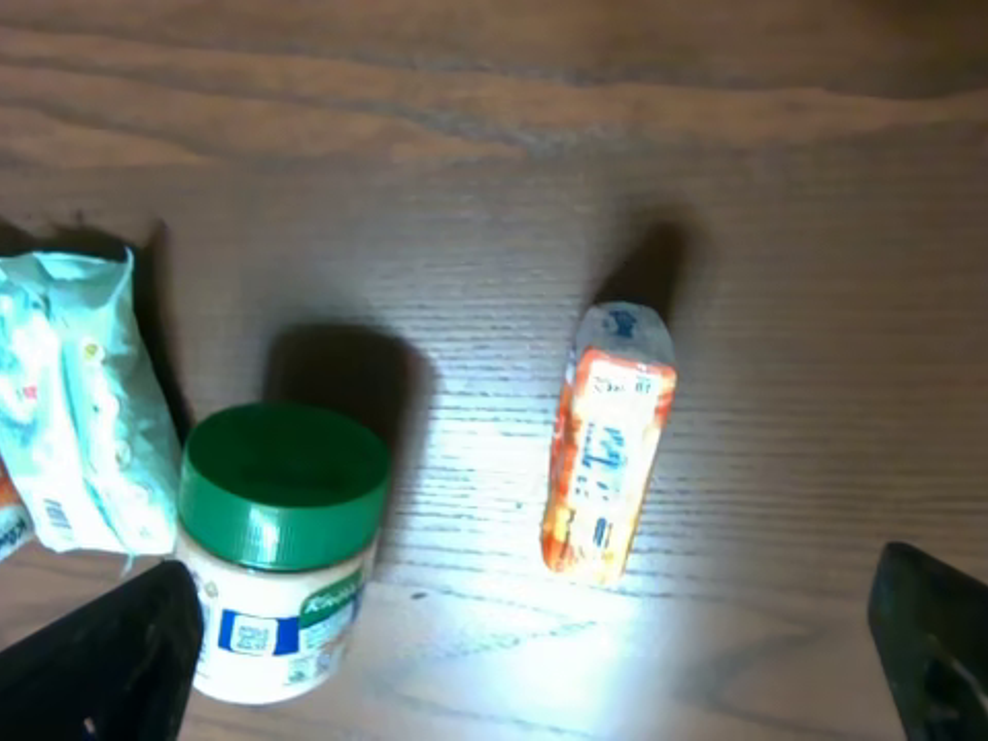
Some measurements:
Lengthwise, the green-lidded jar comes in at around 9.9cm.
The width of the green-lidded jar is 5.9cm.
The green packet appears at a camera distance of 23.2cm.
